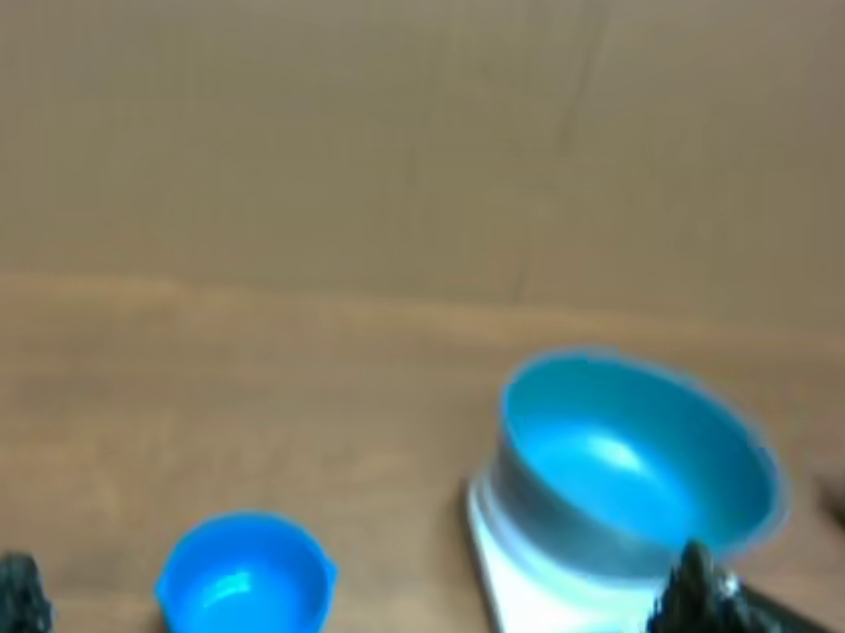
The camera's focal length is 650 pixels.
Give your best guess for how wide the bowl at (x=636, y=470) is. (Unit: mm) ~166 mm.
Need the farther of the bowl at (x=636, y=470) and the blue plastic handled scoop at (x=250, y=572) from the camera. The bowl.
